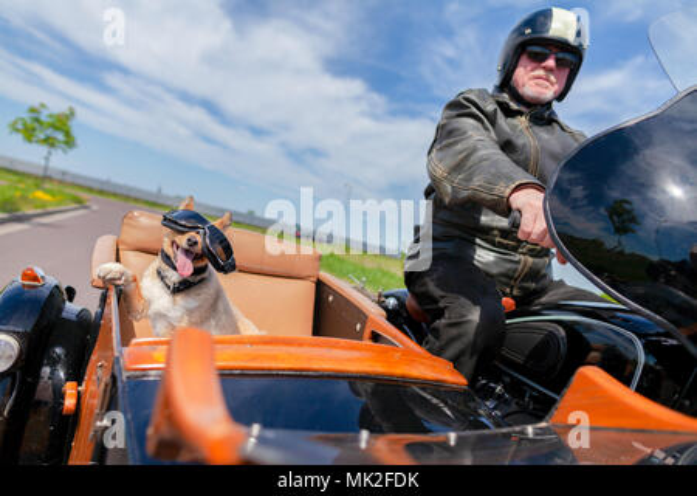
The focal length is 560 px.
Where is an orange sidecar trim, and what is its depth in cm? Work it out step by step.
Location: (304, 358)
Edges: (124, 349), (465, 380)
Apparent size = √((465 - 124)² + (380 - 349)²) = 342 px
Real size ≈ 71.6 cm
Depth = focal length · real size / apparent size = 560 · 71.6 / 342 = 117.2 cm
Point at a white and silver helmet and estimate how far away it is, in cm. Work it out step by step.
Location: (547, 34)
Edges: (499, 62), (587, 20)
Apparent size = √((587 - 499)² + (62 - 20)²) = 98 px
Real size ≈ 30.4 cm
Depth = focal length · real size / apparent size = 560 · 30.4 / 98 = 173.7 cm
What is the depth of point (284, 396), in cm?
105.8
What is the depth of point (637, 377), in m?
1.216
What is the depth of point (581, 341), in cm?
138.5
